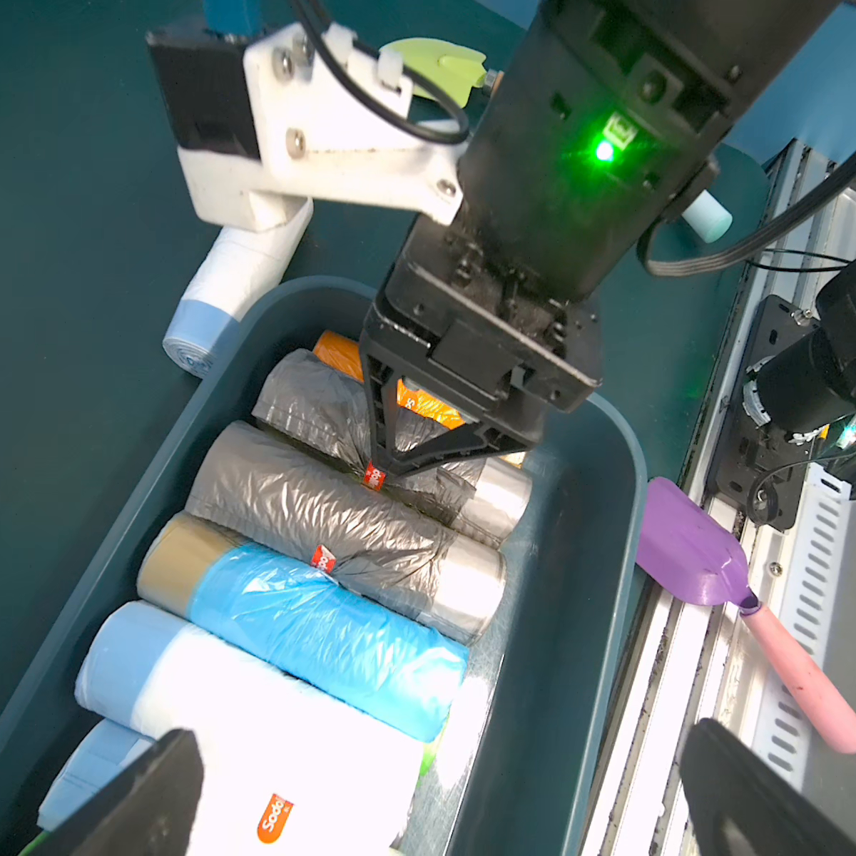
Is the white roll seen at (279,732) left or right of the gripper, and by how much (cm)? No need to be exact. left: 7
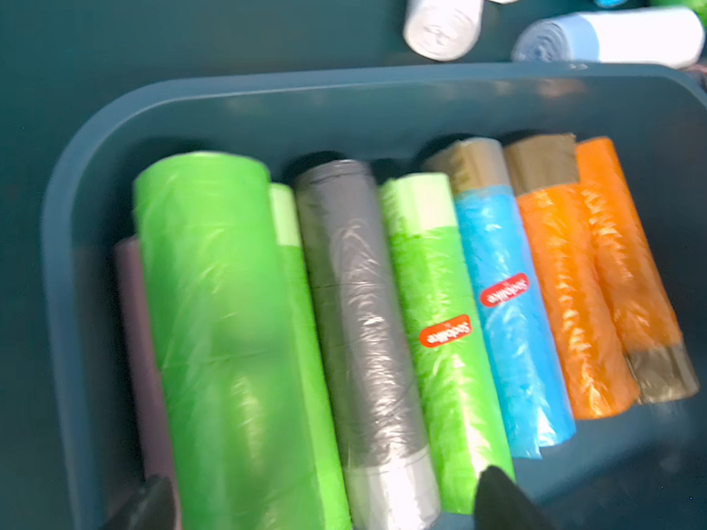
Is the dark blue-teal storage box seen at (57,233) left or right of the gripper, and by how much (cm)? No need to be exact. left: 8
